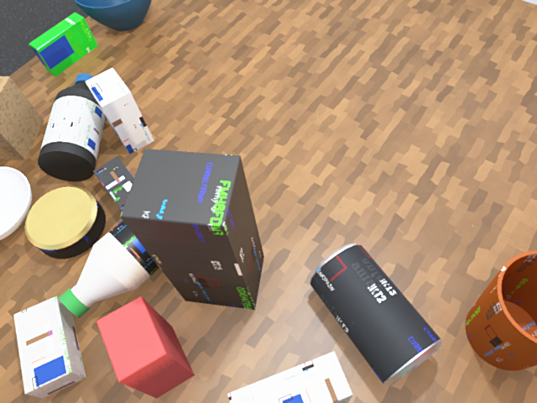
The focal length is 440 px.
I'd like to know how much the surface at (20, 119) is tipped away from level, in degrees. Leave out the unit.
90
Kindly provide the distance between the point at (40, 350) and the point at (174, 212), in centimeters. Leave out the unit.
24.1
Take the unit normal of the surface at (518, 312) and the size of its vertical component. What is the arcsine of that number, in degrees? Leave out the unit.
89
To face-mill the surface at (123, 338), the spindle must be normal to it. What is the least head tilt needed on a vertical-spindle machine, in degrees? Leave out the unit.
0
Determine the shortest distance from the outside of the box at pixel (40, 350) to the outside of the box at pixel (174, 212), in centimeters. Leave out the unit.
11.9
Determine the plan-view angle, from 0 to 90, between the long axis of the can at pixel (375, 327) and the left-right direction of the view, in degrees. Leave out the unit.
58
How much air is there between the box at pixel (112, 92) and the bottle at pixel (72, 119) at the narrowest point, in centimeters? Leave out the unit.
0.4
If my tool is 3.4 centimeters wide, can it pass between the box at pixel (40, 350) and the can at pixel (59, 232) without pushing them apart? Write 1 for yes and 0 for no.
1
